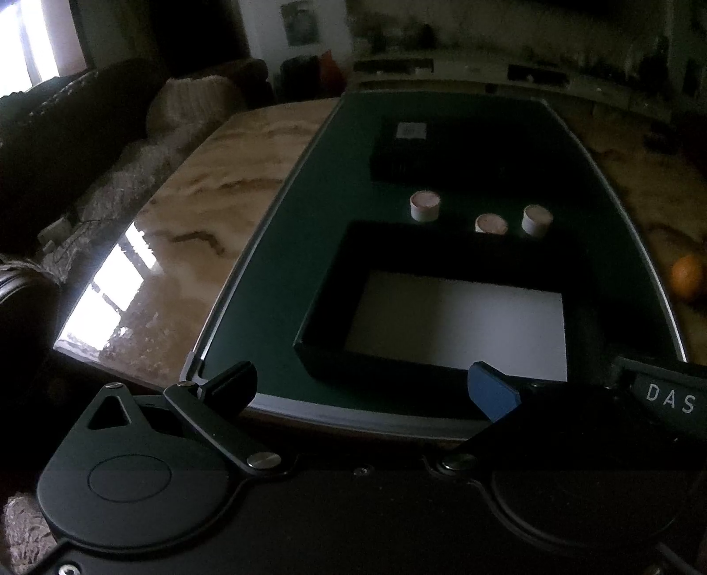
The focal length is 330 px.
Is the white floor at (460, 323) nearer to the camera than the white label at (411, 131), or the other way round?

The white floor.

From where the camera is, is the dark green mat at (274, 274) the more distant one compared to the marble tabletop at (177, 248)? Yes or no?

No.

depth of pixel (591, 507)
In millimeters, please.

39 millimeters.

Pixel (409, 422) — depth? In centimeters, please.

26.3 centimeters.

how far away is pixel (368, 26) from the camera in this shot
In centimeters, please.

160.1 centimeters.

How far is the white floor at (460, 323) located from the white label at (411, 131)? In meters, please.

0.346 meters.

